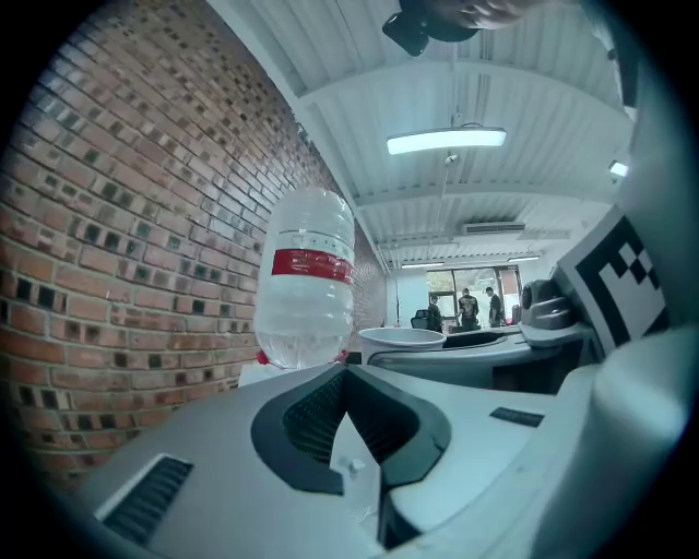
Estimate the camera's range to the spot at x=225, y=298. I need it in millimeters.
Maybe 531 millimeters.
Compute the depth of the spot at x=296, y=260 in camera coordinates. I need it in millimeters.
It's 310 millimeters away.
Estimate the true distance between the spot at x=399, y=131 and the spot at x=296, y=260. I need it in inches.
Straight line: 79.1 inches.
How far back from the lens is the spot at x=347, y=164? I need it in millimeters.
It's 1911 millimeters away.
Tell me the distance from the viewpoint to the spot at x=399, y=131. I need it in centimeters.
Maybe 141.9 centimeters.
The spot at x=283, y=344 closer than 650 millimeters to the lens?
yes
